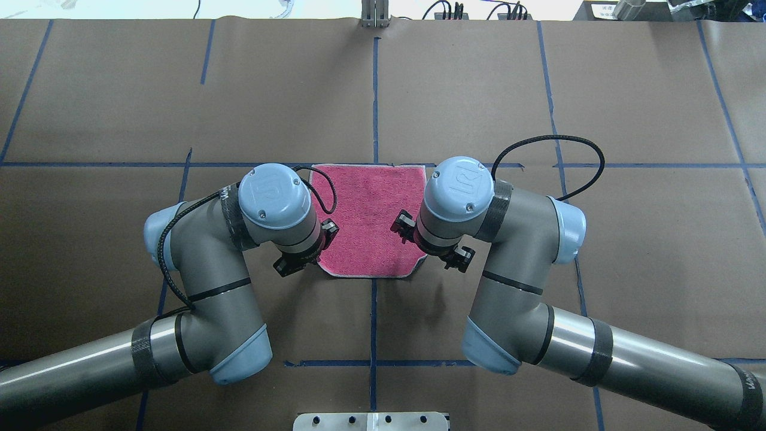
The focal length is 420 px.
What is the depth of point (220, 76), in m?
0.974
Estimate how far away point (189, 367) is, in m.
0.480
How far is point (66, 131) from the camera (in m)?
0.918
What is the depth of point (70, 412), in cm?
46.2
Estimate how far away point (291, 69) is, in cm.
98.3
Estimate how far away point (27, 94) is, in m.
0.944
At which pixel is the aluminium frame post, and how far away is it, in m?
(374, 13), 0.991 m
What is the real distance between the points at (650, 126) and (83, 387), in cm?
111.1
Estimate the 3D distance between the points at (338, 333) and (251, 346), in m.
0.298
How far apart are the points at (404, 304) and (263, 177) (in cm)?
41.7
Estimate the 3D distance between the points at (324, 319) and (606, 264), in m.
0.559
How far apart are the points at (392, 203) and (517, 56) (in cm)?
48.7
